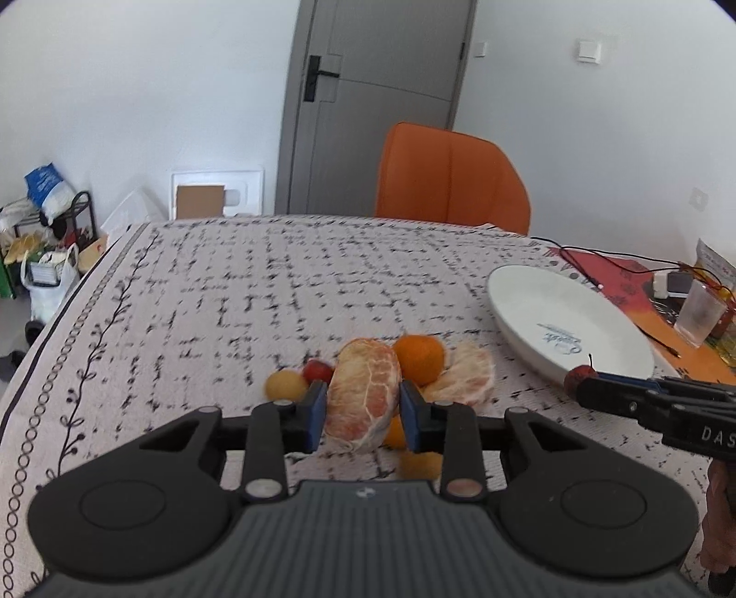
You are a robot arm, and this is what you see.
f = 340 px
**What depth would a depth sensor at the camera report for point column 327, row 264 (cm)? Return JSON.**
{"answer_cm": 37.4}

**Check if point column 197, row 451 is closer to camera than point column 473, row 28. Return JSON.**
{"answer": true}

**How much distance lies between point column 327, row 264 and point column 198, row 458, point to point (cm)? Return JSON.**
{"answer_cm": 31.9}

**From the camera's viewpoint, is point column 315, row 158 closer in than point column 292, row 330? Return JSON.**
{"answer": false}

